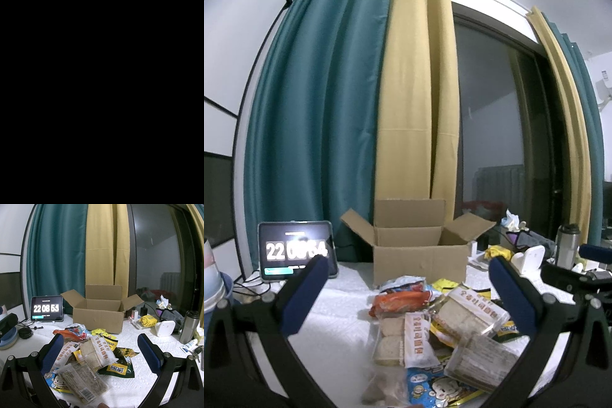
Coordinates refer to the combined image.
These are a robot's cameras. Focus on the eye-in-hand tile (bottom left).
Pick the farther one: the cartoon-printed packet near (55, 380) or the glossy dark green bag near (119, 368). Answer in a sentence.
Checking the cartoon-printed packet near (55, 380) against the glossy dark green bag near (119, 368), the farther from the camera turns out to be the glossy dark green bag.
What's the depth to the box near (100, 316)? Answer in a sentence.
The box near (100, 316) lies at roughly 47.7 cm from the camera.
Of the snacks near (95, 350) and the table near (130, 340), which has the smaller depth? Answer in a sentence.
Of the table near (130, 340) and the snacks near (95, 350), the one nearer the lens is the snacks.
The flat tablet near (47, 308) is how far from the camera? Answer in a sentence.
The estimated depth of the flat tablet near (47, 308) from the camera is 58.6 cm.
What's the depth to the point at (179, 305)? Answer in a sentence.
The range from the camera to the point at (179, 305) is 96.3 cm.
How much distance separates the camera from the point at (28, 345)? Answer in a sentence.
The z-distance from the camera to the point at (28, 345) is 33.3 cm.
